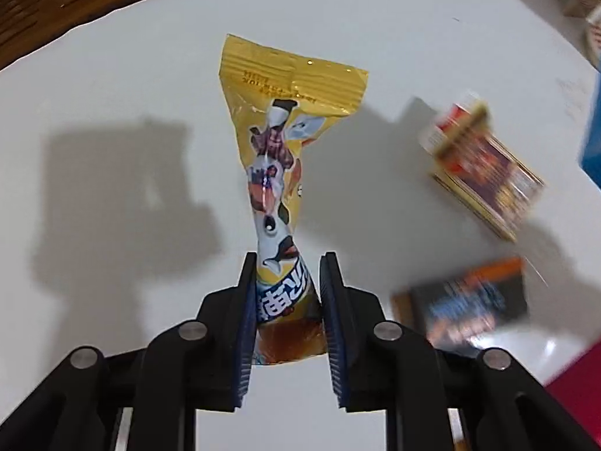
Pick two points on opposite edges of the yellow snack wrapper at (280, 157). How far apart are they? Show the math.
Physical size ~ 7.1 cm
Edge pixels: (257, 310), (296, 54)
Apparent size = sqrt((296 - 257)**2 + (310 - 54)**2) = 259 px
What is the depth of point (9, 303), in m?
0.235
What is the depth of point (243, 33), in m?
0.297
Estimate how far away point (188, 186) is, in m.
0.263
